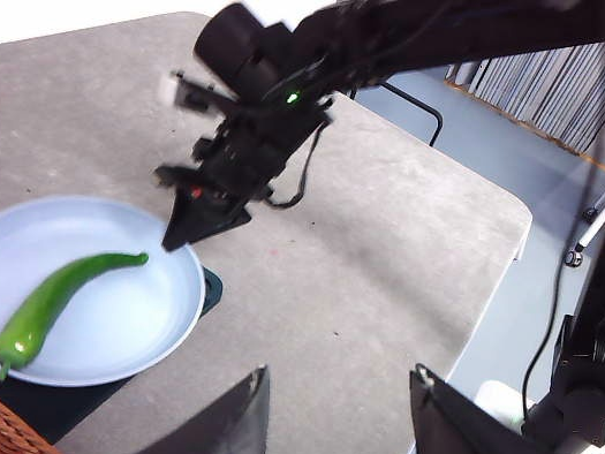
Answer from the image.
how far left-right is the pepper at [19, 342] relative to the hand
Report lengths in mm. 255 mm to the left
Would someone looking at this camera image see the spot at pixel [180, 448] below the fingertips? yes
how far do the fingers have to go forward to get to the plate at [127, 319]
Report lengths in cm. 34.1 cm
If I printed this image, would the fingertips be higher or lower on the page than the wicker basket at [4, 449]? higher
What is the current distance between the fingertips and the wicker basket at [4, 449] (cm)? 32.5 cm
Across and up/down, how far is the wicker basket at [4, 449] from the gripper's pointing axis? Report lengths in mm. 225 mm to the left, 159 mm down
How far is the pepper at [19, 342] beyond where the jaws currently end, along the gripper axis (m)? 0.257 m
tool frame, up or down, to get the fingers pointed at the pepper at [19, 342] down
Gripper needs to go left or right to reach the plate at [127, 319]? left
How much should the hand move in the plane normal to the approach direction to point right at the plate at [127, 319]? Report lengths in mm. 205 mm to the left, 142 mm down
